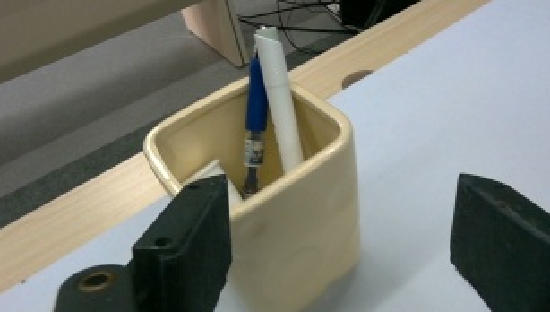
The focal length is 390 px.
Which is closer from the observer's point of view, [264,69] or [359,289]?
[264,69]

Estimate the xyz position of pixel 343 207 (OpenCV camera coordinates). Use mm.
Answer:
(34, 26, 192)

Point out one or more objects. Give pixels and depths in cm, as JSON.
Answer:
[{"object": "cream pen cup", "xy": [289, 219], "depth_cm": 17.1}]

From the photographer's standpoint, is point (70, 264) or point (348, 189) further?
point (70, 264)

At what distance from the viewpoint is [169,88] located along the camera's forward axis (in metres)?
1.840

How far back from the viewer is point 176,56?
2.052 meters

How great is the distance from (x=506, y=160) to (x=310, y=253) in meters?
0.189

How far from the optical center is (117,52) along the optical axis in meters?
2.202

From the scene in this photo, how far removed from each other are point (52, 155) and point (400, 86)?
5.340 feet

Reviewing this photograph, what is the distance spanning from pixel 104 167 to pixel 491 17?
4.656ft

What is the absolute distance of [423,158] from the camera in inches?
11.91

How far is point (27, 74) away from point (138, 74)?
0.691 meters

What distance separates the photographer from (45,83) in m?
2.111

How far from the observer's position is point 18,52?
4.564 ft

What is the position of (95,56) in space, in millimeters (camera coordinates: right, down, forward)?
(-960, -535, 2214)

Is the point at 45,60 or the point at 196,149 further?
the point at 45,60

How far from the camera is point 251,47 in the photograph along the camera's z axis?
1929 mm

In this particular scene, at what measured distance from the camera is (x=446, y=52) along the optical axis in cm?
39.8
